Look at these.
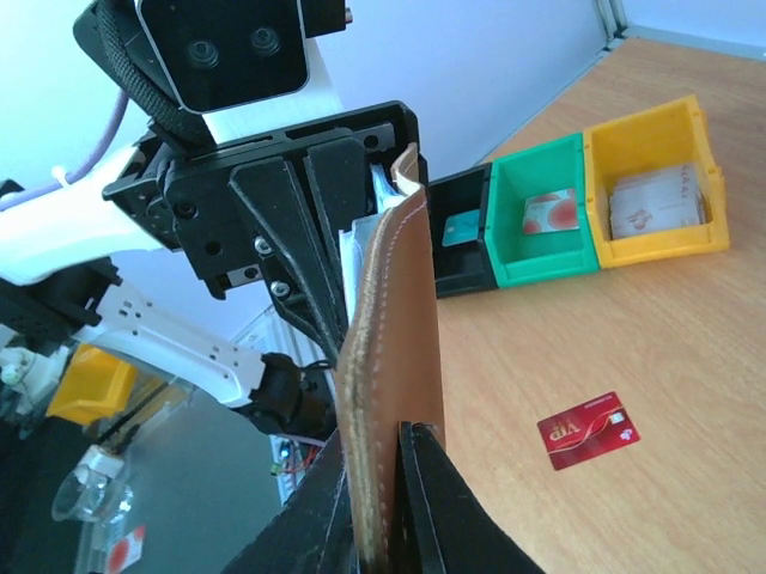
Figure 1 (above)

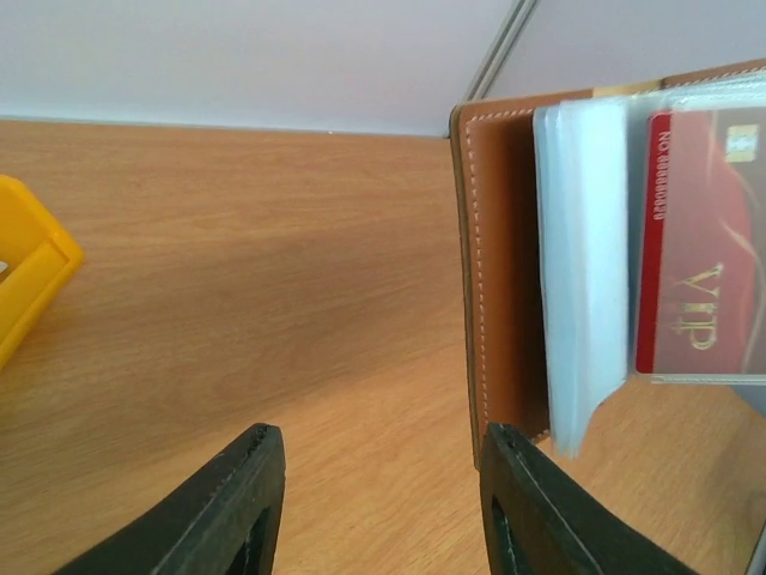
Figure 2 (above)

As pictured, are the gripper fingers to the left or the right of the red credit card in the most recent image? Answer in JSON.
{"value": "left"}
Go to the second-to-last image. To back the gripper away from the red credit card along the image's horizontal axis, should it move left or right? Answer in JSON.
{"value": "left"}
